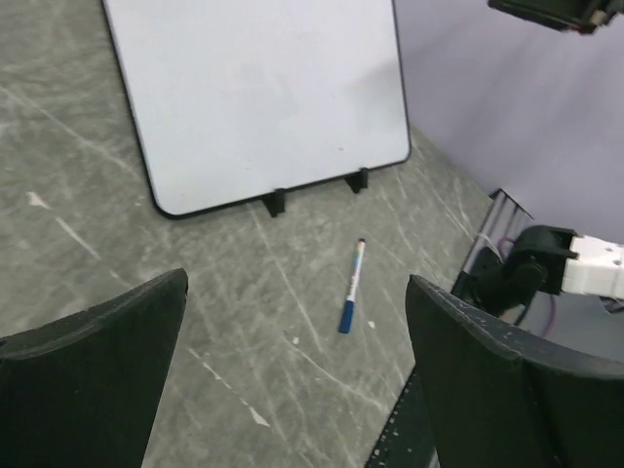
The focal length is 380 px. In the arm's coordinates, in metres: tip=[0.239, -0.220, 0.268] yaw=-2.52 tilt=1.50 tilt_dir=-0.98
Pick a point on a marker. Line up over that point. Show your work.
Marker: at (349, 304)
Going straight down, the gripper lands at: (185, 403)
Error right in the picture ≈ 0.169 m
Error up in the picture ≈ 0.129 m
Picture right, in the arm's axes = (cos(yaw), sin(yaw)) = (cos(-2.52), sin(-2.52)) = (-0.813, -0.582)
Picture up, in the arm's axes = (-sin(yaw), cos(yaw)) = (0.582, -0.813)
Move = error right · picture right + error up · picture up = 0.169 · (-0.813, -0.582) + 0.129 · (0.582, -0.813) = (-0.062, -0.203) m
Target = tip + move = (0.239, -0.220) + (-0.062, -0.203) = (0.177, -0.423) m
Distance to move = √((-0.062)² + (-0.203)²) = 0.212 m
Lined up before the move (within 0.02 m)? 0.212 ≥ 0.02, so no
